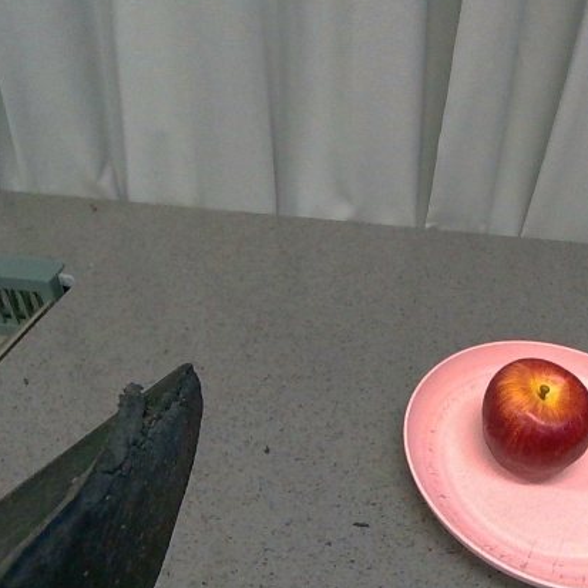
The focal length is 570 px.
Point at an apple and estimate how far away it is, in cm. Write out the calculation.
Position in the image: (538, 407)
Opposite edges: (493, 376), (577, 459)
Size in pixels = √((577 − 493)² + (459 − 376)²) = 118 px
Physical size ≈ 7.9 cm
Depth = focal length × physical size ÷ size in pixels = 570 × 7.9 ÷ 118 = 38.2 cm
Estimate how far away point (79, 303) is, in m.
0.582
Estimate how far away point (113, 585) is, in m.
0.074
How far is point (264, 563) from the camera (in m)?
0.361
